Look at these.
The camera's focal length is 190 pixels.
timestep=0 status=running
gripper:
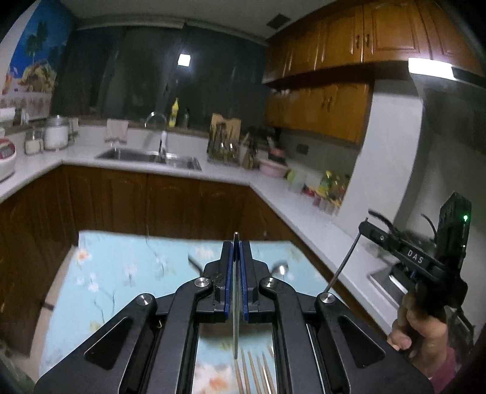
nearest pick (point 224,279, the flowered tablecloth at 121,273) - Point 224,279
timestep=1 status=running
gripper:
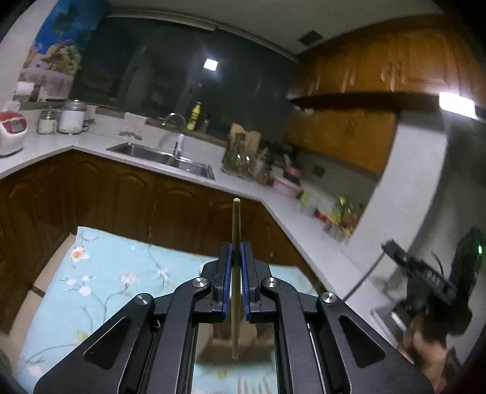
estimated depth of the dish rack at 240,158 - 155.6 centimetres
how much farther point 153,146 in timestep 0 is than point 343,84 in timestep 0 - 73.8 centimetres
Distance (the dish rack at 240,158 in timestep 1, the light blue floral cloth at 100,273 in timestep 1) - 137.3 centimetres
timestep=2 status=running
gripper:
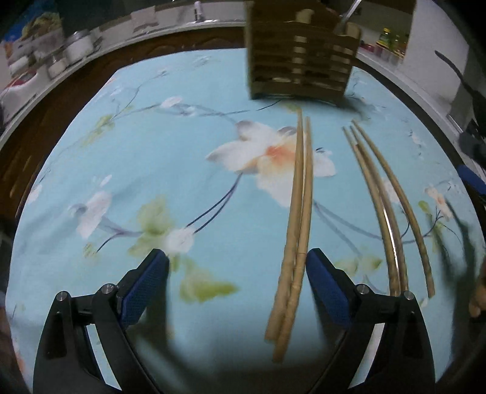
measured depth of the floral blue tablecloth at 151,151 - 17.7 centimetres
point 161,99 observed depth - 24.2 centimetres
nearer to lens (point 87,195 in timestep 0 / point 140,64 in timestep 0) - Point 87,195 in timestep 0
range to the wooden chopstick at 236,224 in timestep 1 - 11.4 centimetres
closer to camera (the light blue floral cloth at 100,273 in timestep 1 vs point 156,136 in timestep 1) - The light blue floral cloth at 100,273 in timestep 1
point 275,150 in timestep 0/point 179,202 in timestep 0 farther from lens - Point 275,150 in timestep 0
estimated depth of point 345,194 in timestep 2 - 14.8 centimetres
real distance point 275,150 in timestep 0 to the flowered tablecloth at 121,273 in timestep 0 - 162.3 centimetres
